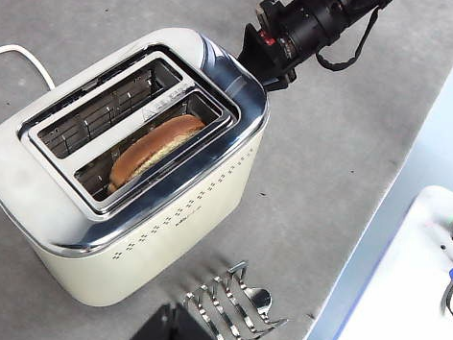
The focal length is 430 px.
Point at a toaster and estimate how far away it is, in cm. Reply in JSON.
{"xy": [103, 243], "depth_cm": 33.4}
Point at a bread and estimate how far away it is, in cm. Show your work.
Location: (152, 147)
Edge pixels: (142, 137), (157, 160)
Size in pixels = sqrt((157 - 142)**2 + (160 - 137)**2) = 27 px
Real size ~ 2.3 cm
Depth = focal length * real size / size in pixels = 430 * 2.3 / 27 = 36.6 cm
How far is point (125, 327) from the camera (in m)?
0.49
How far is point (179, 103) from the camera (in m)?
0.40
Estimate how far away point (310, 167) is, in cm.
57.7
